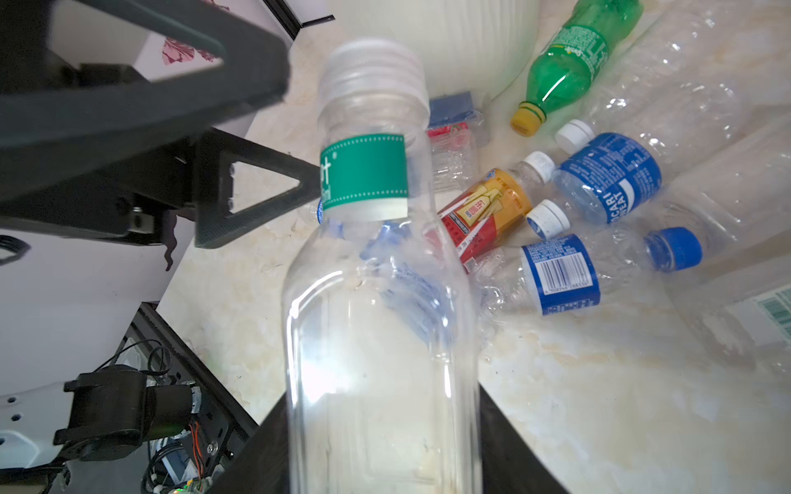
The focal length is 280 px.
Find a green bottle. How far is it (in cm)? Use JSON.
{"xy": [564, 71], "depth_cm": 27.6}
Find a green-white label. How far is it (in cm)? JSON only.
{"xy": [363, 163], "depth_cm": 8.0}
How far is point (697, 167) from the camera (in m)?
0.206
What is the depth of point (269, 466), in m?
0.063
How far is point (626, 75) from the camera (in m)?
0.255
